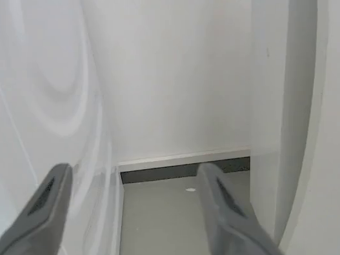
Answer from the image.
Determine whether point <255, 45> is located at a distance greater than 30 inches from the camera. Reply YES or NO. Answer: NO
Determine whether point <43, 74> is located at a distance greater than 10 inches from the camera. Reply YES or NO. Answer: YES
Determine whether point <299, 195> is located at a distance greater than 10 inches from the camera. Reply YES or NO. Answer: YES
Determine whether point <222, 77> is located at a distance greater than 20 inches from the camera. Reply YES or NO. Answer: YES
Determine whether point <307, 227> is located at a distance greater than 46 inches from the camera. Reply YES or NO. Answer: NO
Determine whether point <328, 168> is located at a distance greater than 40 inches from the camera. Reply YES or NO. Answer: NO
